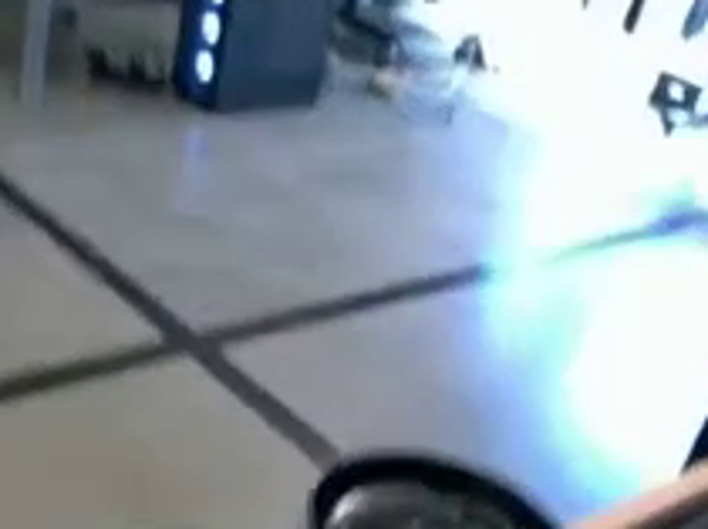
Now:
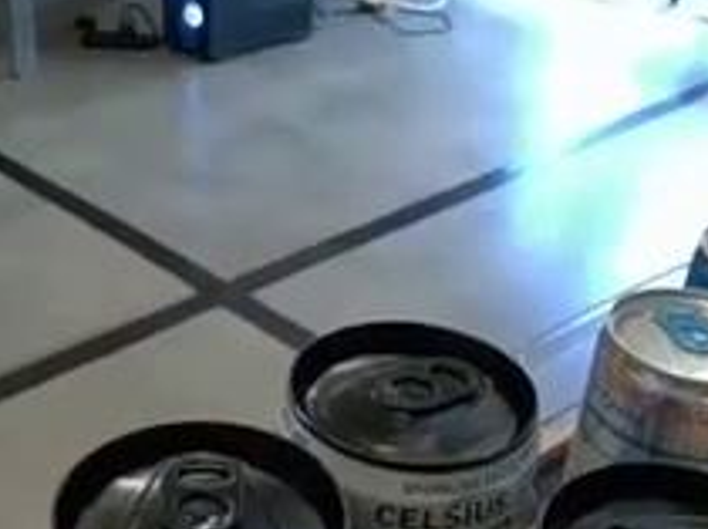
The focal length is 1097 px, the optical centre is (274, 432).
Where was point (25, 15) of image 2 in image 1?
[39, 37]
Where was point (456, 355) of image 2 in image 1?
[482, 497]
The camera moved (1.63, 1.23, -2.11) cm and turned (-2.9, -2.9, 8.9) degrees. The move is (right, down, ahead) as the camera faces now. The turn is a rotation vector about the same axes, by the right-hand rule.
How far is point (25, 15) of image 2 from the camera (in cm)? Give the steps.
In image 1: (39, 37)
Lens distortion: small
Corrected for the turn = (39, 37) rotated by (2.9, 2.9, -8.9) degrees = (30, 16)
Disparity in x = 30 − 25 = 5 px, too small to triangulate
Depth ≈ 305.5 cm
